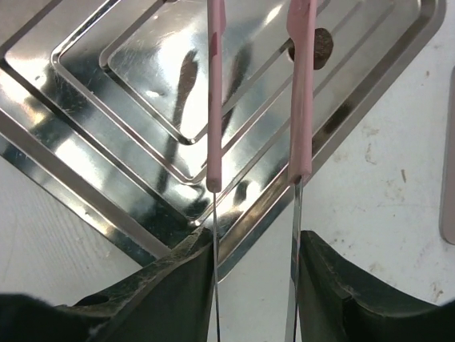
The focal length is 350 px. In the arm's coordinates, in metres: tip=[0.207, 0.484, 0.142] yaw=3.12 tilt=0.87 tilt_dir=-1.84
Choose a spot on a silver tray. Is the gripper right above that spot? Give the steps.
Silver tray: pixel (69, 78)
Going straight down, the gripper lands at: (211, 208)
Error right in the image ≈ -0.098 m
Error up in the image ≈ 0.092 m
Image right, in the arm's axes = (cos(yaw), sin(yaw)) = (cos(3.12), sin(3.12)) = (-1.000, 0.022)
Image up, in the arm's axes = (-sin(yaw), cos(yaw)) = (-0.022, -1.000)
Move = error right × image right + error up × image up = -0.098 × (-1.000, 0.022) + 0.092 × (-0.022, -1.000) = (0.096, -0.094) m
Goal = tip + move = (0.207, 0.484) + (0.096, -0.094) = (0.303, 0.390) m
Length of the move = √(0.096² + (-0.094)²) = 0.134 m
Lined up (within 0.02 m)? 0.134 ≥ 0.02, so no
